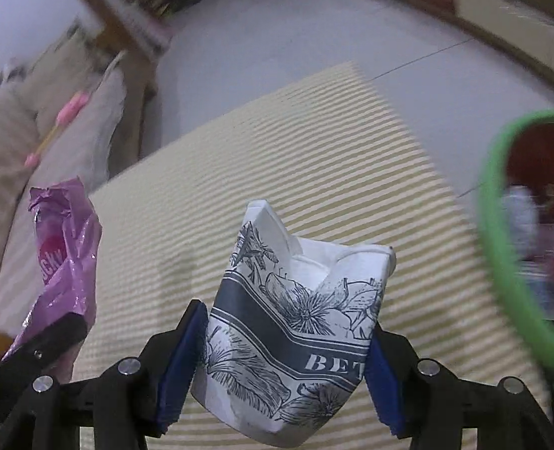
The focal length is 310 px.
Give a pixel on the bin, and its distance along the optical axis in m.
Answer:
(498, 244), 0.169 m

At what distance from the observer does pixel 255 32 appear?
66.18 inches

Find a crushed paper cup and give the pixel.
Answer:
[297, 335]

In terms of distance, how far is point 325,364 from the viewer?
100mm

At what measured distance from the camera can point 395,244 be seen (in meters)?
0.236

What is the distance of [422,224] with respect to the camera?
234mm

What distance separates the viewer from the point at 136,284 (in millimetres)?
330

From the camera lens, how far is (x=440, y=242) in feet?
0.724

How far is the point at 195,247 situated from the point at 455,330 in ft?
0.846

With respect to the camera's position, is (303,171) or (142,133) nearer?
(303,171)

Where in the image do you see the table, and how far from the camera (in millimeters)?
[277,154], 341 millimeters

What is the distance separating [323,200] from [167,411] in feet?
0.787

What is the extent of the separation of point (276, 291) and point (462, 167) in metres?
0.800

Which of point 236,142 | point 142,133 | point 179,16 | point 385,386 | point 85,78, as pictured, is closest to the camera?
point 385,386

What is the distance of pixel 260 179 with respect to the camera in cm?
33.1

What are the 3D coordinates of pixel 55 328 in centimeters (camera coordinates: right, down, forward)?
(-13.0, 6.0, 14.0)

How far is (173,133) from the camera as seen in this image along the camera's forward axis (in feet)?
4.522

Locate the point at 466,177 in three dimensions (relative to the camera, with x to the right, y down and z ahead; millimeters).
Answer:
(496, -128, 698)

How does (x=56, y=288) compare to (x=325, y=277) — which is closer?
(x=325, y=277)

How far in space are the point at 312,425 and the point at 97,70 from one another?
1.724 m
